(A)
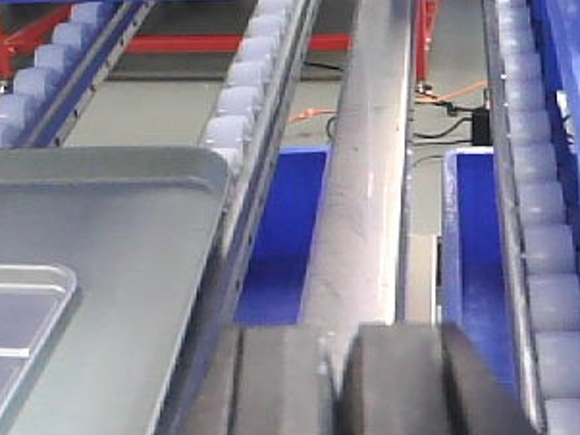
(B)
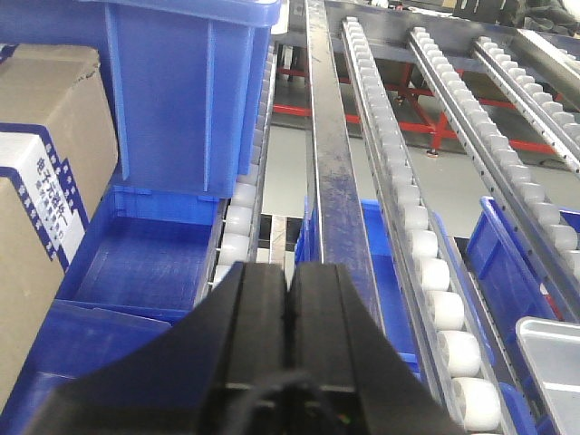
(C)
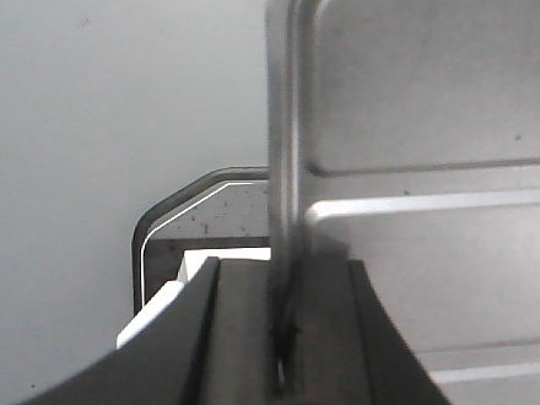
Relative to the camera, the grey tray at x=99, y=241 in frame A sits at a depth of 45.4 centimeters.
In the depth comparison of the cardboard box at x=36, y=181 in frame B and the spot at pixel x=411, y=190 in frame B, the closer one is the cardboard box at x=36, y=181 in frame B.
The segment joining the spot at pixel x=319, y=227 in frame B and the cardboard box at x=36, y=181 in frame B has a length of 20.1 centimeters.
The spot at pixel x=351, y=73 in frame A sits 57.4 centimeters from the camera.
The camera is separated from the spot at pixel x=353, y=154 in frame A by 48.8 centimeters.
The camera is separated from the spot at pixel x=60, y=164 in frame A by 50.6 centimeters.
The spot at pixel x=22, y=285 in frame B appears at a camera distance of 22.6 centimeters.
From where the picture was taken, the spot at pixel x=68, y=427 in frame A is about 35.5 centimeters away.
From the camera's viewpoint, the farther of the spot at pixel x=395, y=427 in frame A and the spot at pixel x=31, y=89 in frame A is the spot at pixel x=31, y=89 in frame A.
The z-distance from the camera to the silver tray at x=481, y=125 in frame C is 13.0 centimeters.
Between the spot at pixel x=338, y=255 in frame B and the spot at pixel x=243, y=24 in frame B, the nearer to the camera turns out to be the spot at pixel x=243, y=24 in frame B.
